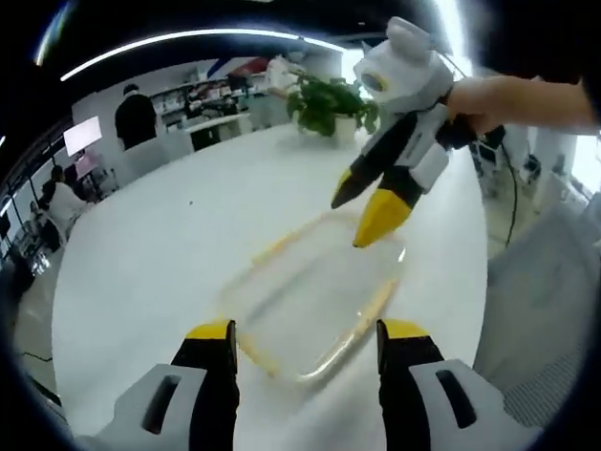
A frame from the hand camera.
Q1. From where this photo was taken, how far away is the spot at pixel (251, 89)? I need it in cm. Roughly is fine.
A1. Roughly 372 cm

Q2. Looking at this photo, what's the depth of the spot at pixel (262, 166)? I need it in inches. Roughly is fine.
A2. Roughly 24 in

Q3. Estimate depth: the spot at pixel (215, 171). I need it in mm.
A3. Roughly 633 mm

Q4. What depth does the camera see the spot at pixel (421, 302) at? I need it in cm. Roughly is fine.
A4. Roughly 21 cm

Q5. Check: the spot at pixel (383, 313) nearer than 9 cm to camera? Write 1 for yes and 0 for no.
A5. 0

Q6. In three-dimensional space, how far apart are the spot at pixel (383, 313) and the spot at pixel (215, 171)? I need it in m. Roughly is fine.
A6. Roughly 0.64 m

